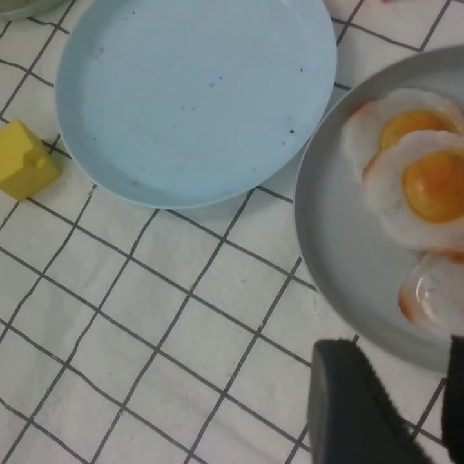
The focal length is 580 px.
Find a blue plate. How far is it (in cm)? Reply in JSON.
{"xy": [194, 86], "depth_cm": 39.6}
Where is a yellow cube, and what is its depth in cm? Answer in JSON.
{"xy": [19, 165], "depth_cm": 38.1}
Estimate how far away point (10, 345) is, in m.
0.386
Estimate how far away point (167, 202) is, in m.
0.370
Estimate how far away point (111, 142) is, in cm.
40.3
